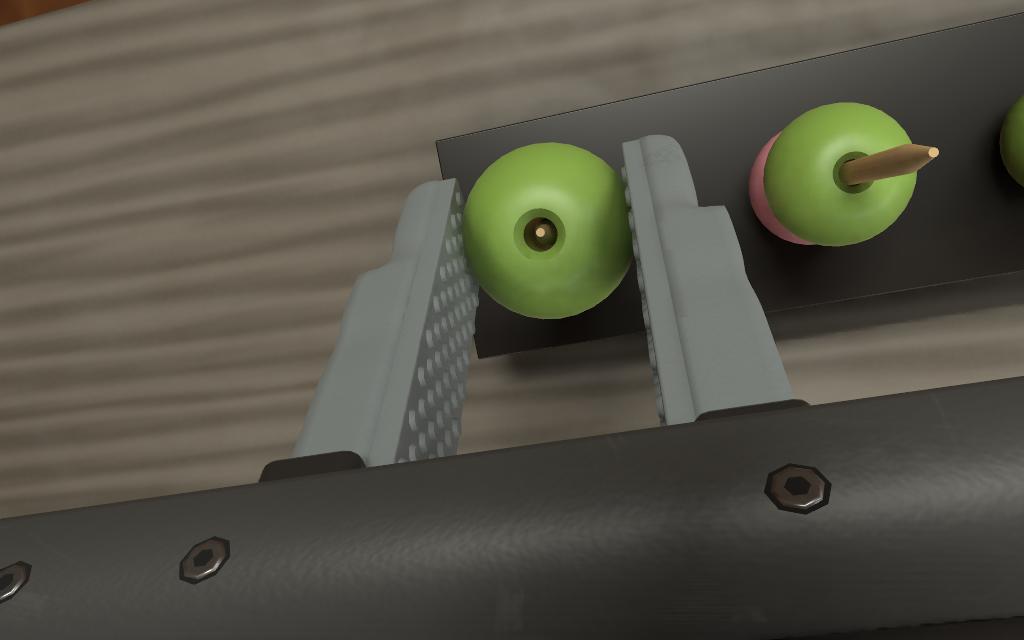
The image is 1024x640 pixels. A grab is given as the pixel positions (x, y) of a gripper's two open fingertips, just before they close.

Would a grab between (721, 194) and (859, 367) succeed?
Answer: No

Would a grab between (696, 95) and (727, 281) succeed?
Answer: No

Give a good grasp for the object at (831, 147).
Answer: [[797, 279], [952, 41]]

